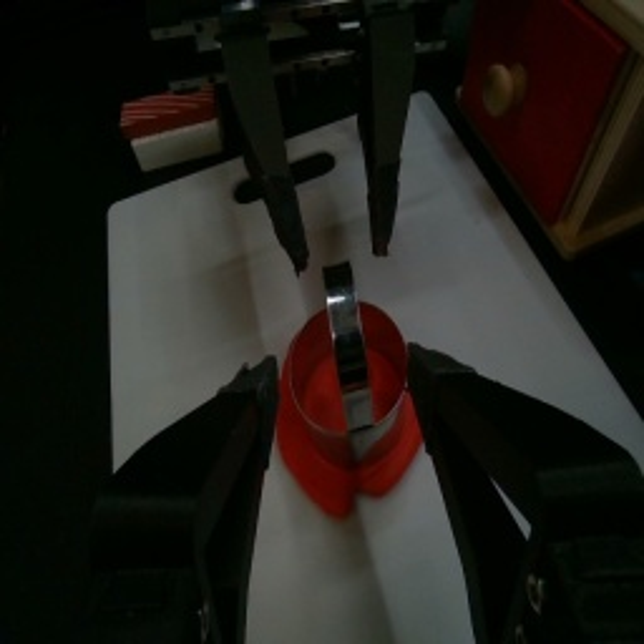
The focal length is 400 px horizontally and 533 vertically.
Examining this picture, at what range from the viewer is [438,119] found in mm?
323

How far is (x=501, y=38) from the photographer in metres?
0.235

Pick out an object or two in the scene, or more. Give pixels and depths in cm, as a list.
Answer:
- small red-and-white toy [172, 114]: 29.6 cm

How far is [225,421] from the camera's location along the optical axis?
0.096 m

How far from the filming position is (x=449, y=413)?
0.112 m

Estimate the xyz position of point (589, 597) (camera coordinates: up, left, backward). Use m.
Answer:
(-0.034, -0.044, -0.064)

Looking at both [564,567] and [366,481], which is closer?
[564,567]

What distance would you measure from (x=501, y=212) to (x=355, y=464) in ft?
0.573

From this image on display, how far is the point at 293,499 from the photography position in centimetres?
19.7

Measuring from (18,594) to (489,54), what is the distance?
34.2 centimetres

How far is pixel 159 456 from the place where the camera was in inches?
3.22

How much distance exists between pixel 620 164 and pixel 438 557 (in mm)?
174

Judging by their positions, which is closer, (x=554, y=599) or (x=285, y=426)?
(x=554, y=599)

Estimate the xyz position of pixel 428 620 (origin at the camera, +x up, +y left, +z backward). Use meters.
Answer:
(-0.098, -0.047, -0.171)

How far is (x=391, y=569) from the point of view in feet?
0.594

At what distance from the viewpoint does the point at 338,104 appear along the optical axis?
0.340 m

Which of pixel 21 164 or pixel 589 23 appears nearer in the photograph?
pixel 589 23
